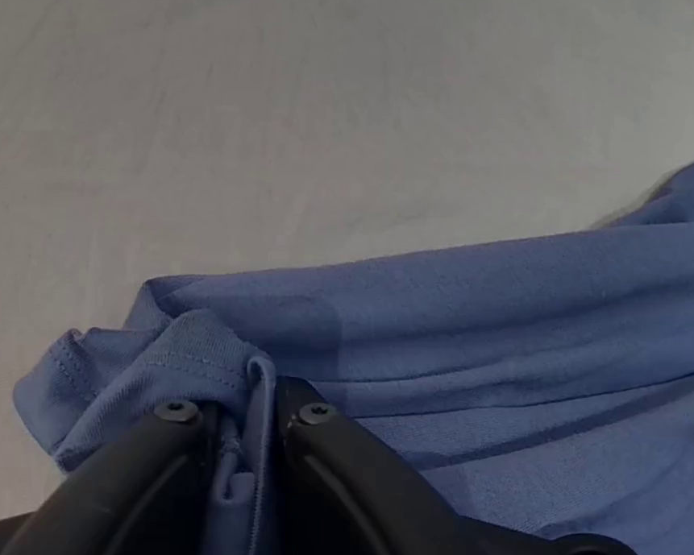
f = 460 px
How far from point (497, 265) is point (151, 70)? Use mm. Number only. 146
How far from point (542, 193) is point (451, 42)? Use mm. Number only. 88
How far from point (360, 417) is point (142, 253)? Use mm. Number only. 75
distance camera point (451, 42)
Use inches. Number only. 7.5
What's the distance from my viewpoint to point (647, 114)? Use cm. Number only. 19.1
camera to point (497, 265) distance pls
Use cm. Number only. 12.1
